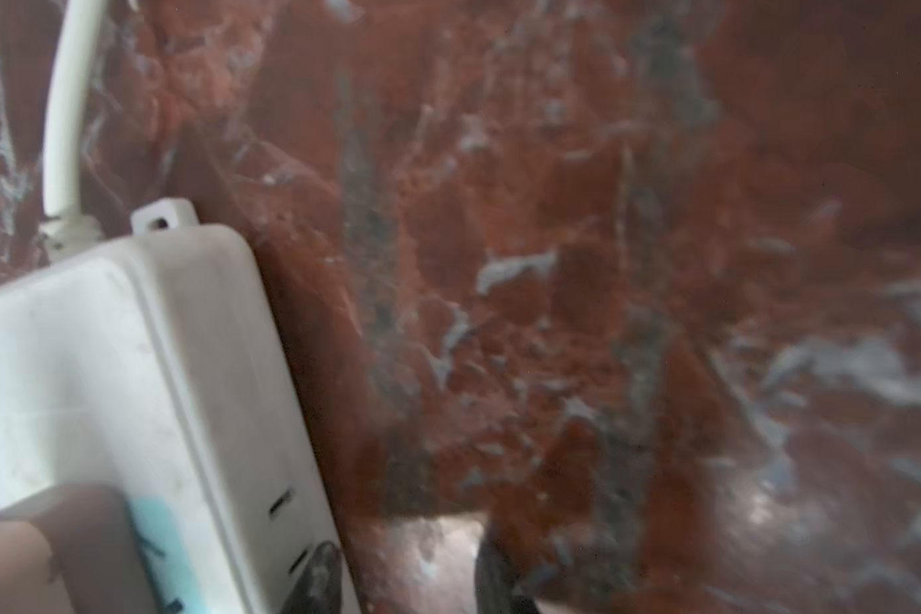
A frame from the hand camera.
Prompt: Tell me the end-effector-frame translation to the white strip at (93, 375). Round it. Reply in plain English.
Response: The TCP reaches the white strip at (93, 375) after a tool-frame translation of 6 centimetres left, 4 centimetres up and 1 centimetre forward.

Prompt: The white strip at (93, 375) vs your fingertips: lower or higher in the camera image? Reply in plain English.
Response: The white strip at (93, 375) is higher in the camera image.

